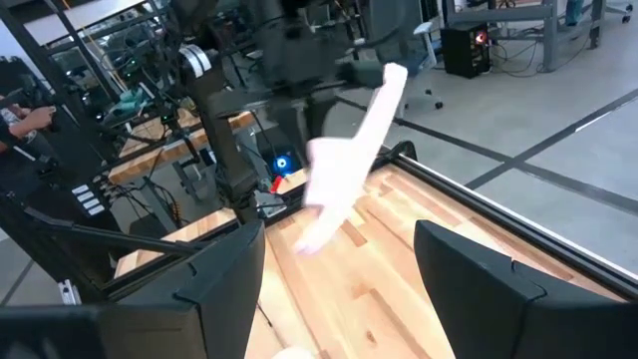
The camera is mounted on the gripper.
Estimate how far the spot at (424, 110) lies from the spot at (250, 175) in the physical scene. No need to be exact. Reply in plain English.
roughly 2984 mm
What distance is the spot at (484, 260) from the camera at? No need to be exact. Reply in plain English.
74 mm, roughly.
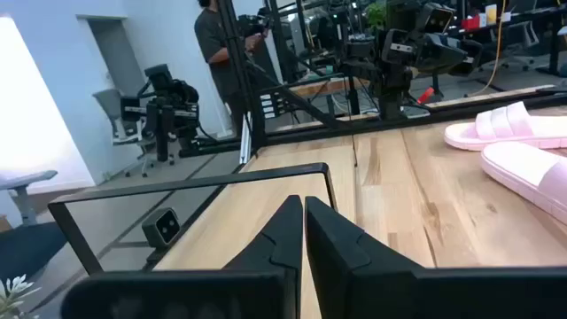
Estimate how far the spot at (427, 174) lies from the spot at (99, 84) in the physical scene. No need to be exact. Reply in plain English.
roughly 3741 mm
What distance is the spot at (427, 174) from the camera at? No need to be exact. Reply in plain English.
476 mm, roughly.
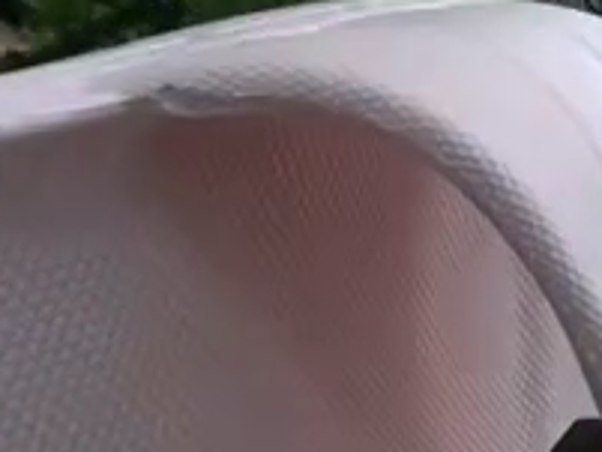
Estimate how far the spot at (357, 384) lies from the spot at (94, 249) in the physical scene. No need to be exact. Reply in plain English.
roughly 43 mm
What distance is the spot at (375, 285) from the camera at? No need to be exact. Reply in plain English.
140 mm, roughly.
